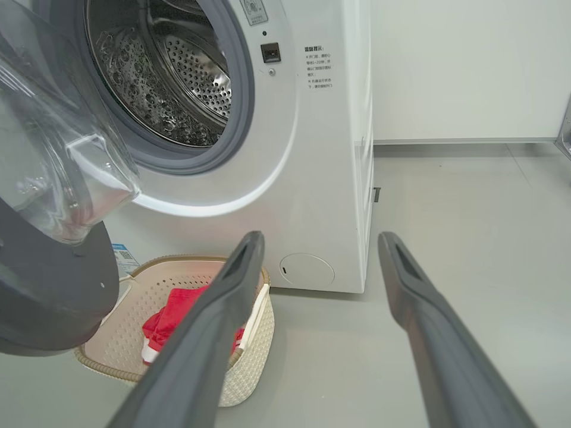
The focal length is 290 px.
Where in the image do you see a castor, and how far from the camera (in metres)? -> No castor visible
distance from camera to the cream basket @ <107, 368>? -> 0.417 metres
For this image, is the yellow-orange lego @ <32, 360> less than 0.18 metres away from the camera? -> Not found
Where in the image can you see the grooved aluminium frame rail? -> No grooved aluminium frame rail in this image
